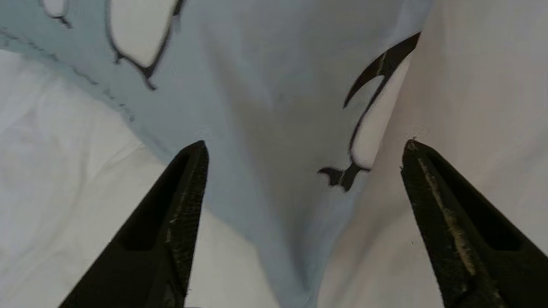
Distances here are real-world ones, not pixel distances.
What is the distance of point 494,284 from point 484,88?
18.2cm

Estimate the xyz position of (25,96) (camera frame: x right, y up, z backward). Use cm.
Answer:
(-36.2, 8.4, -49.3)

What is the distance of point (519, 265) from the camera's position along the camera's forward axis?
0.236ft

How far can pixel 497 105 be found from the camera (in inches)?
8.07

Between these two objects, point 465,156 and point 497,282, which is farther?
point 465,156

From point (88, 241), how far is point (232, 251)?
0.170 meters

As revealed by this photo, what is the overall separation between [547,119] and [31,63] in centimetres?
63.4

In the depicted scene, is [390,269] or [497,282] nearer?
[497,282]

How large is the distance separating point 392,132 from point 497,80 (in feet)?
0.235

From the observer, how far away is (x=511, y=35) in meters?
0.215

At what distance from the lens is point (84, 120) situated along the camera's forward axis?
1.326 feet

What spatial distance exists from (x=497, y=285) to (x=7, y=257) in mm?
479

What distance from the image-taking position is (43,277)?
342mm

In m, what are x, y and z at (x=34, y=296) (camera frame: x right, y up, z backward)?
(-0.244, -0.145, -0.338)

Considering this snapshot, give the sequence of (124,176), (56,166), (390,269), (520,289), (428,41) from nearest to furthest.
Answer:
(520,289), (390,269), (428,41), (124,176), (56,166)

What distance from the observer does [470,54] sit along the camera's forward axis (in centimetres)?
22.3

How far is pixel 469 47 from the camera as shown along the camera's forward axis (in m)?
0.225

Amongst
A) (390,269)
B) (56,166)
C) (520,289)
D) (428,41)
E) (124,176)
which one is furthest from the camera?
(56,166)

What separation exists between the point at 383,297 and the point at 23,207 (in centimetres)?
41.7

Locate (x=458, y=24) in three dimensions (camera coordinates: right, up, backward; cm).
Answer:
(13.0, 9.1, -23.4)

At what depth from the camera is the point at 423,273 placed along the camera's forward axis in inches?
7.62

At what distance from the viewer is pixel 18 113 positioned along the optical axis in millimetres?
485

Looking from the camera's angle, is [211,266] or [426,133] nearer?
[426,133]
